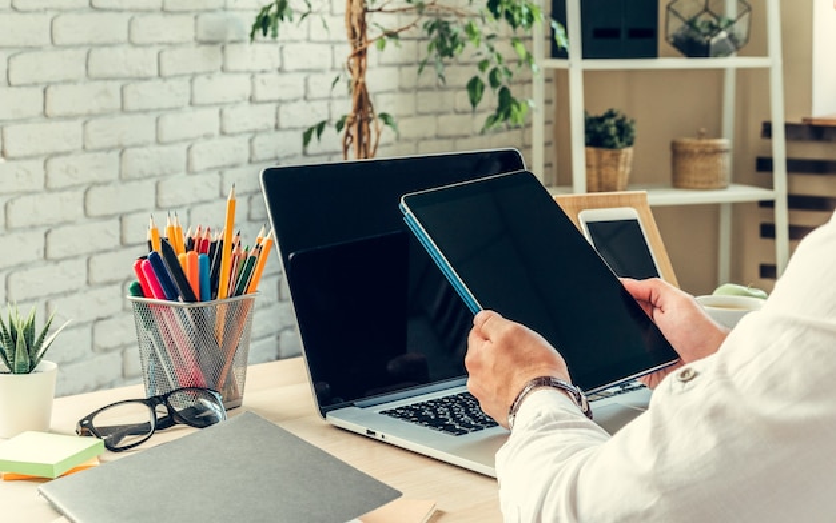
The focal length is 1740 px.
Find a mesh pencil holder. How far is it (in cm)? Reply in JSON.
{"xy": [195, 344], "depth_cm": 156.0}
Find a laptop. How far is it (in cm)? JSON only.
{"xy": [386, 304], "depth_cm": 162.0}
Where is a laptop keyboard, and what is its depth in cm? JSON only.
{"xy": [446, 414], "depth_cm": 155.5}
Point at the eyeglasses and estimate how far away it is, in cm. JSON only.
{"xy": [151, 416], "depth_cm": 151.7}
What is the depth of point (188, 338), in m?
1.556
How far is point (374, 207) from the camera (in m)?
1.645
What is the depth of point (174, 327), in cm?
155.3
